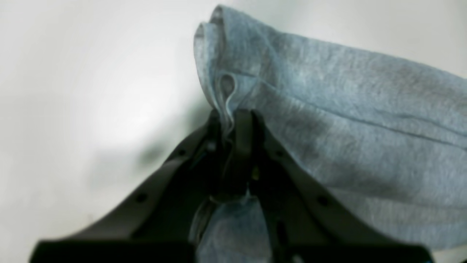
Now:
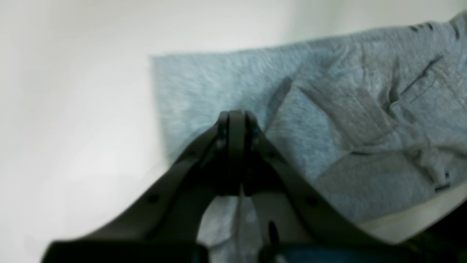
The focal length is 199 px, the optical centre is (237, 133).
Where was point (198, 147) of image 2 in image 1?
on the gripper
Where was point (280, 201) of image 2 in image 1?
on the gripper
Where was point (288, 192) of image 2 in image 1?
on the gripper
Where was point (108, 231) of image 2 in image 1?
on the gripper
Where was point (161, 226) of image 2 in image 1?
on the gripper
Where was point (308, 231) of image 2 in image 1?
on the gripper
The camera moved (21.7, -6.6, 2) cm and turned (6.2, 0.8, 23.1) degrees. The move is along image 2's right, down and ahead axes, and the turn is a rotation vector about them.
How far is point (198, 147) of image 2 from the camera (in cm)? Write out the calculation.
In image 1: it moves with the camera, so can't triangulate
Depth ≈ 9.1 cm
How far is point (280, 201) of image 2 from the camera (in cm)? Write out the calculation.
In image 1: it moves with the camera, so can't triangulate
Depth ≈ 7.1 cm
